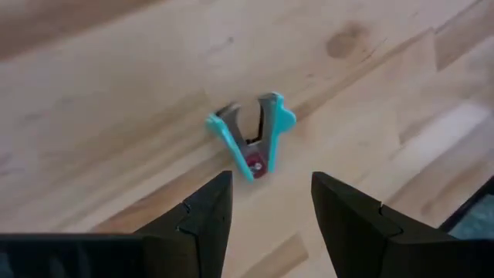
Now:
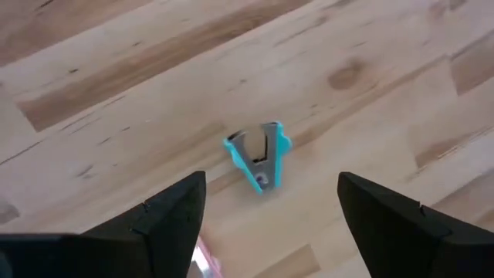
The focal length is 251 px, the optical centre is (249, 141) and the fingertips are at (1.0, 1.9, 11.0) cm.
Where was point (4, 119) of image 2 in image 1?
out of view
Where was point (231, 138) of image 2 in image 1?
[220, 114]
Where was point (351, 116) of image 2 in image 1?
[346, 89]
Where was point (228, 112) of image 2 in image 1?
[213, 80]
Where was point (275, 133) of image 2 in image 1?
[273, 107]
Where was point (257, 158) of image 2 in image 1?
[250, 138]
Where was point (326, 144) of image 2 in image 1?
[321, 119]
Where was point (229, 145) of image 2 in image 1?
[218, 123]
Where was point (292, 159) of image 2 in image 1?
[286, 138]
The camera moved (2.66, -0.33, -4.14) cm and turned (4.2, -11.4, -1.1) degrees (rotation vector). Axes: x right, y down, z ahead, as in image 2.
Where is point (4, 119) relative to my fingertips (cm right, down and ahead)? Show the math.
Match in image 1: out of view, so can't triangulate
Depth by eye ≈ 16.4 cm
Right of the camera ≈ -16.2 cm
Down from the camera ≈ -1.5 cm
Offset = (right, down, depth) - fingertips = (-16.2, -1.5, 16.4) - (1.0, 1.9, 11.0) = (-17.2, -3.4, 5.4) cm
Between the fingers? no
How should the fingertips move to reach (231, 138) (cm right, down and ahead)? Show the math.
Match in image 1: (220, 114)
Lens distortion: small
Without the rotation = (220, 114) rotated by (-4.2, 11.4, 1.1) degrees = (271, 133)
Shift in x = 271 - 231 = 40 px
Pixels from centre = 271 - 249 = 22 px
Depth = (focal length · move right - pixels from centre · move ahead) / shift = (251 · 2.66 - 22 · (-4.14)) / 40 = (667.66 - (-91.08)) / 40 = 758.74 / 40 = 19.0 cm
Right of the camera = (x - centre x) · depth / focal length = (231 - 249) · 19.0 / 251 = -1.4 cm
Down from the camera = (y - centre y) · depth / focal length = (138 - 141) · 19.0 / 251 = -0.2 cm
Offset = (right, down, depth) - fingertips = (-1.4, -0.2, 19.0) - (1.0, 1.9, 11.0) = (-2.4, -2.1, 8.0) cm
Between the fingers? no
